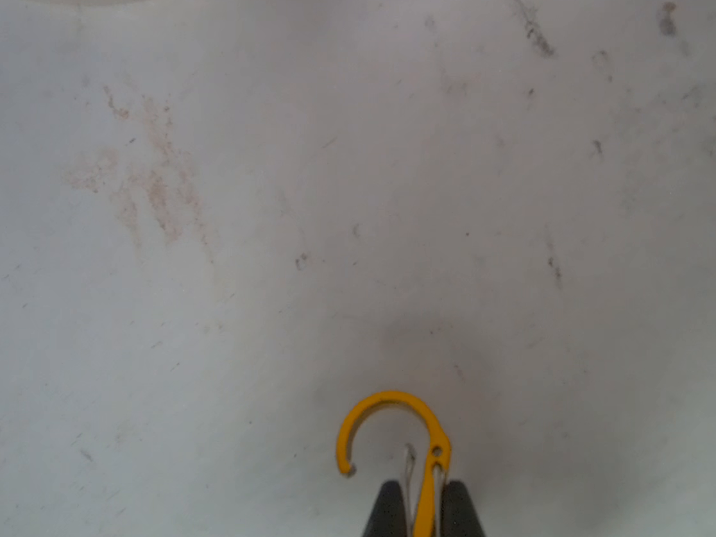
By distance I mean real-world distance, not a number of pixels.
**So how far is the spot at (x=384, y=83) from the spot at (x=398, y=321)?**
6.0 cm

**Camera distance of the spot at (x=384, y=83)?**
11.6 cm

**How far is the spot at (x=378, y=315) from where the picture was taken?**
11.5 cm

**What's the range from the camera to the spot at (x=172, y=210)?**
13.4 cm

